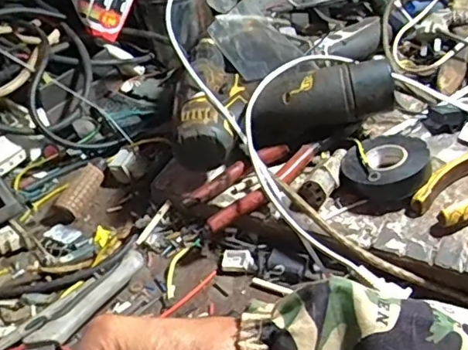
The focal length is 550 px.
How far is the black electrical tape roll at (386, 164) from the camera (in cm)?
46.7
